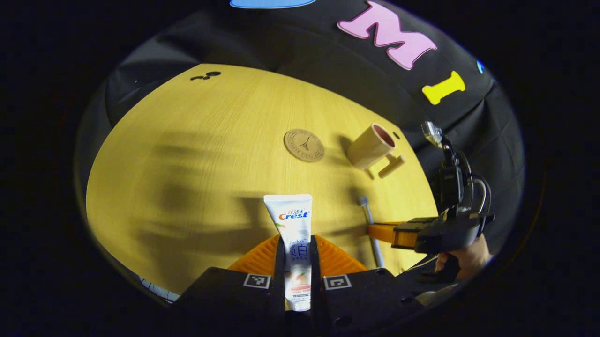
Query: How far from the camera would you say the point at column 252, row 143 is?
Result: About 0.264 m
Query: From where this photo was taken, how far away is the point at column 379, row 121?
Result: About 0.630 m
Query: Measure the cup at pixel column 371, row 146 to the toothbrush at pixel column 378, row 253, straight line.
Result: About 0.253 m
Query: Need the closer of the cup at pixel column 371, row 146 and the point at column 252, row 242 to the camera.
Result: The point at column 252, row 242
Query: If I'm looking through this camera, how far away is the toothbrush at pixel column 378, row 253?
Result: About 0.225 m
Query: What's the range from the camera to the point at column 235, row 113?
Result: About 0.284 m
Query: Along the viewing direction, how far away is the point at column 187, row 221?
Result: About 0.148 m
